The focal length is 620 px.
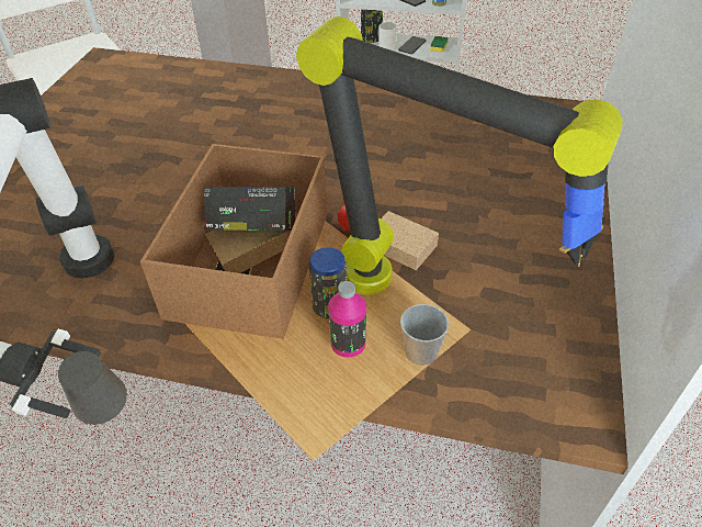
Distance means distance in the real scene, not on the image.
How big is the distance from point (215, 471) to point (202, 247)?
783mm

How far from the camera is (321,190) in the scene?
1398 millimetres

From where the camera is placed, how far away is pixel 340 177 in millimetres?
1148

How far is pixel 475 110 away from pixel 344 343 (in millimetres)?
491

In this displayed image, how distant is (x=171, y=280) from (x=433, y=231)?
57.5 centimetres

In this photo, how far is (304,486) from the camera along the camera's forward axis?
5.934ft

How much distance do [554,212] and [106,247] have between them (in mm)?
1036

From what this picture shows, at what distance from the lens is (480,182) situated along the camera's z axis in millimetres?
1572

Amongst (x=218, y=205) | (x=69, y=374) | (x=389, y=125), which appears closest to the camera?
(x=69, y=374)

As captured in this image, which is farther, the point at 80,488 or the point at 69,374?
the point at 80,488

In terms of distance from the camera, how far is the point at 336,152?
3.636ft

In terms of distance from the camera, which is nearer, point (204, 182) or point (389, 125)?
point (204, 182)

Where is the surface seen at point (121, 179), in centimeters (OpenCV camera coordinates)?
(-59.1, -21.6, 160.2)

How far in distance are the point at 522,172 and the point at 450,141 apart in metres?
0.222

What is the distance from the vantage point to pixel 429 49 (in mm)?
2728

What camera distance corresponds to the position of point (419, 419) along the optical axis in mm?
1108

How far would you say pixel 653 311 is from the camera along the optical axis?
1.043 metres

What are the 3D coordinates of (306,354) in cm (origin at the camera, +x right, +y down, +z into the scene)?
(-8.6, 17.6, 121.0)

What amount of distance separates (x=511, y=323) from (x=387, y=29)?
1.872 m

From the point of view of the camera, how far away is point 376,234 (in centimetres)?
123.2

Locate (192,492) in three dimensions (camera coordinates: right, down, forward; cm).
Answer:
(-45.9, 66.2, 180.2)

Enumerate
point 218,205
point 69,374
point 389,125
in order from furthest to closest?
point 389,125 > point 218,205 > point 69,374

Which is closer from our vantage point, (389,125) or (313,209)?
(313,209)
